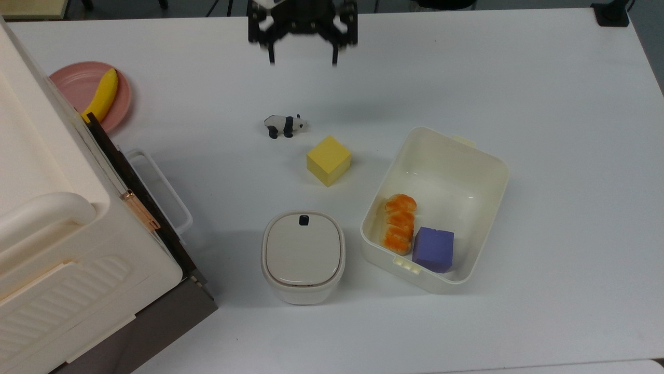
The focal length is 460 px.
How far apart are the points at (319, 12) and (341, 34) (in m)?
0.086
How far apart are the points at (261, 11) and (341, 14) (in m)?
0.103
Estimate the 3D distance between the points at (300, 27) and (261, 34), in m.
0.060
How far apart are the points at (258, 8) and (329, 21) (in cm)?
9.3
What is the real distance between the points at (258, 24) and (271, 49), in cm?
5.0
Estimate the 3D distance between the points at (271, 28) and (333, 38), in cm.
9.0
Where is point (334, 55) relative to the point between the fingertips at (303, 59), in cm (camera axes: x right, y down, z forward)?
4.7, 0.1, -2.3
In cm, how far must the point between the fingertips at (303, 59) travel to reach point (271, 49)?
5.6
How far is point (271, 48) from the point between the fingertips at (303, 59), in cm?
5.7
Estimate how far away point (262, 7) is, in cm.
59.7
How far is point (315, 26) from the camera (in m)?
0.605
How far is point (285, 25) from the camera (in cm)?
60.4
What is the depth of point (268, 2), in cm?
49.3
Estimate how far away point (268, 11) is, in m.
0.601
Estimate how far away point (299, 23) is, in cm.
61.1
